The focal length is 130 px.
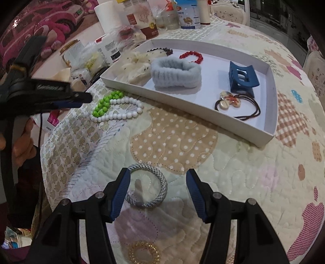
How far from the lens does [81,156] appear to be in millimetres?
190

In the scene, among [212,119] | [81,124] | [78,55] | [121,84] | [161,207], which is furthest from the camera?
[78,55]

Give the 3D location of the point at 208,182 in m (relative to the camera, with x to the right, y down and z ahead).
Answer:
(0.059, 0.050, 0.127)

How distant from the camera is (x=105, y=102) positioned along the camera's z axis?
0.223m

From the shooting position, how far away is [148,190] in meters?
0.140

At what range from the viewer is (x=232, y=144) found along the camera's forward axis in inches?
5.45

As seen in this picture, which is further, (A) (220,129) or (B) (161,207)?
(A) (220,129)

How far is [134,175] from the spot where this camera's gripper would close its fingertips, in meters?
0.039

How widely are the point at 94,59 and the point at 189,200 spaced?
44.1 cm

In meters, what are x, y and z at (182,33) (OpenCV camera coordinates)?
(0.104, -0.428, 0.360)

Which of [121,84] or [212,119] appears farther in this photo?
[121,84]

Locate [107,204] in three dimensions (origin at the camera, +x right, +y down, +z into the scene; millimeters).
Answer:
(-32, 44, 70)

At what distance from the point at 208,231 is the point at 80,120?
30.0 centimetres

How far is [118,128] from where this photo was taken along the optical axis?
0.195m

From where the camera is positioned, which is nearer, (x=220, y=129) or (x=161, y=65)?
(x=220, y=129)

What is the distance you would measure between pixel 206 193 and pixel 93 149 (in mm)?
180

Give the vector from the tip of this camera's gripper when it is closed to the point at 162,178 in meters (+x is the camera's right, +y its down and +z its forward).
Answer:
(0.005, 0.010, 0.013)

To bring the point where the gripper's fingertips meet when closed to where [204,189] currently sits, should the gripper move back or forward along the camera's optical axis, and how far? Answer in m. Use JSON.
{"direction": "back", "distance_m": 0.046}

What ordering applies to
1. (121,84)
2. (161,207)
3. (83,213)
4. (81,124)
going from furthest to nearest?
(81,124), (121,84), (161,207), (83,213)

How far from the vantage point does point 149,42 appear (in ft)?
0.958

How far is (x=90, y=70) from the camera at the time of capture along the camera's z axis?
0.313 meters

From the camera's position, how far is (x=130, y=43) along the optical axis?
0.339 m

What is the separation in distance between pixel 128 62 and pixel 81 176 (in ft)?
0.813

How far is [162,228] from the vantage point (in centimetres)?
11.5

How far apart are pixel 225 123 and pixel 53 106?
0.223 meters

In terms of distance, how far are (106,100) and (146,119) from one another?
9.7 cm

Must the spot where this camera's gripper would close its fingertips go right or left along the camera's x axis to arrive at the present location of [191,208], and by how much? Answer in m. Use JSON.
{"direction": "right", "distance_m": 0.037}
